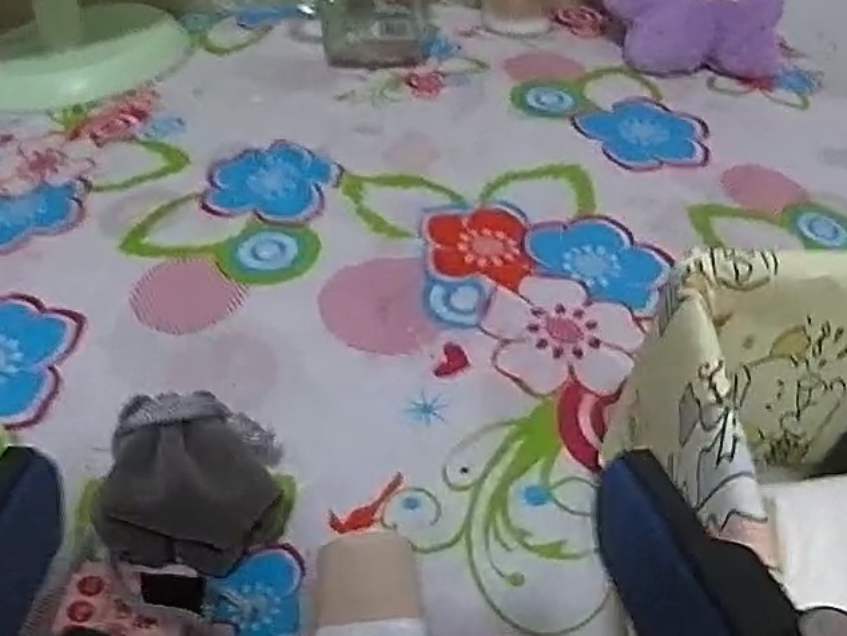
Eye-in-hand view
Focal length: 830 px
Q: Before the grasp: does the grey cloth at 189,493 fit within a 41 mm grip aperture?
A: no
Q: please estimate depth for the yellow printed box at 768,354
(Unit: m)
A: 0.206 m
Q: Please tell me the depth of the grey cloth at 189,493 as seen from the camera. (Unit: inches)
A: 9.1 in
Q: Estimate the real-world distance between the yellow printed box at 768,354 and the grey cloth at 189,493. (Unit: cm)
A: 17.1 cm
